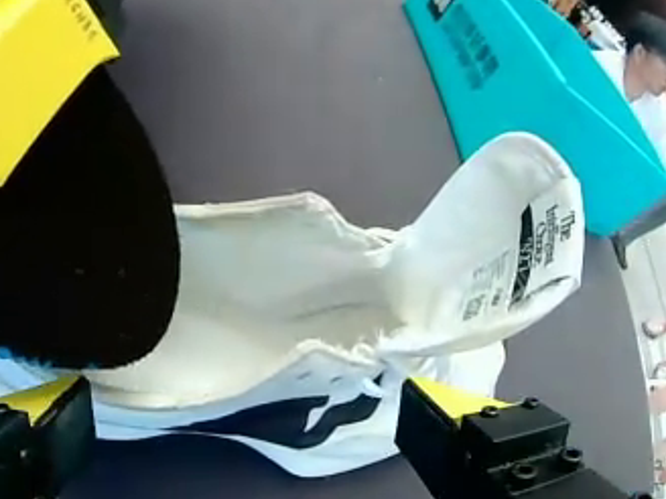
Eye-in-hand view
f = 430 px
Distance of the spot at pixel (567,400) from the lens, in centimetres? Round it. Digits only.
34

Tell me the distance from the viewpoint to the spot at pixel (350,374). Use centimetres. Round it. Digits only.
14

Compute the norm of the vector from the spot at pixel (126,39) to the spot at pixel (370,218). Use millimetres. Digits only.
246

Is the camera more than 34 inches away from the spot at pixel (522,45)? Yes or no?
No.

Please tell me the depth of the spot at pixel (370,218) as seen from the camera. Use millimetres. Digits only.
318

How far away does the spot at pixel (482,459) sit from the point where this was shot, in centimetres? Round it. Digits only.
7

